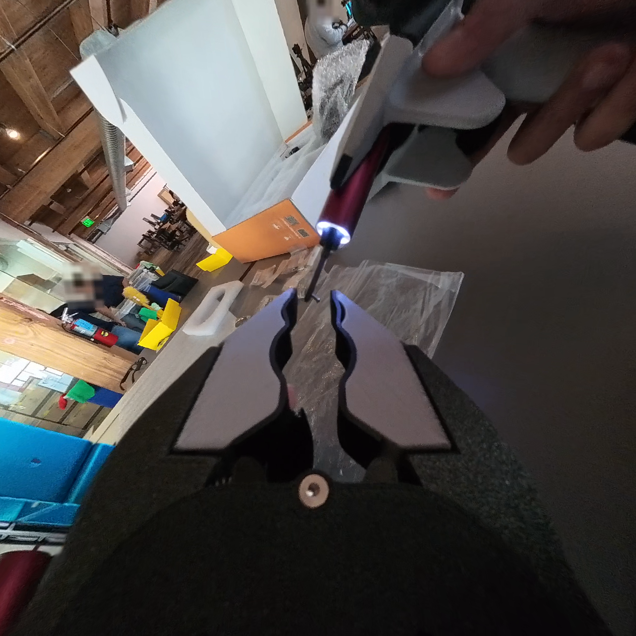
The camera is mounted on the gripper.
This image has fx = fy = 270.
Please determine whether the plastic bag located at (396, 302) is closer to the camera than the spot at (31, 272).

yes

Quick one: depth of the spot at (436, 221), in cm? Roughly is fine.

around 28 cm

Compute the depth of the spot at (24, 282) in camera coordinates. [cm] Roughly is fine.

around 300 cm

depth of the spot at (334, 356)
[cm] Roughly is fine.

around 27 cm

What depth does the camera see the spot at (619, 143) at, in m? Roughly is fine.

around 0.20 m

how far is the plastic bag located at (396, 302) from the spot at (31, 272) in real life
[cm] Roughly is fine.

around 520 cm

